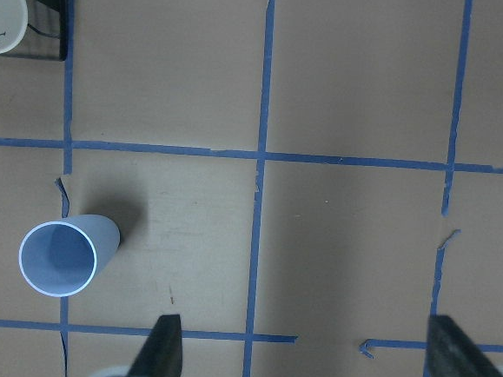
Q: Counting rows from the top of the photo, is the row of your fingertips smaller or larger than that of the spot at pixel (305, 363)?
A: smaller
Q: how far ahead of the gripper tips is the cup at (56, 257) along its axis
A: 29.3 cm
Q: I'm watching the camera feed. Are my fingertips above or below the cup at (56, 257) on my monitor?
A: below
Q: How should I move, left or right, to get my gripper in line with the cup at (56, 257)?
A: left
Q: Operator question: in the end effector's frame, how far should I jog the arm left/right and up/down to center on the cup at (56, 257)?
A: left by 25.9 cm, then down by 6.4 cm
